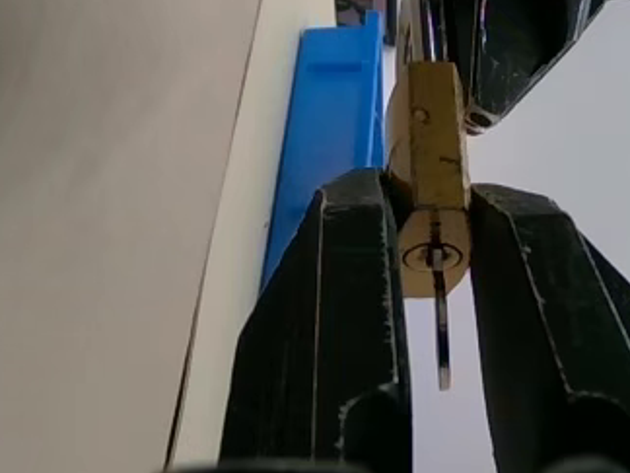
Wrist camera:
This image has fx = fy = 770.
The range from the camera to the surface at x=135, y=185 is 26 centimeters.
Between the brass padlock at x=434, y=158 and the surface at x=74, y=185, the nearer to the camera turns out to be the brass padlock at x=434, y=158.
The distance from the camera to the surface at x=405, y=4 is 12 centimeters.
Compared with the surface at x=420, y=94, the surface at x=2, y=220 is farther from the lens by 8 centimeters.
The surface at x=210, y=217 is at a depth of 36 centimeters.
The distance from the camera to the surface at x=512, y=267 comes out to 8 centimeters.
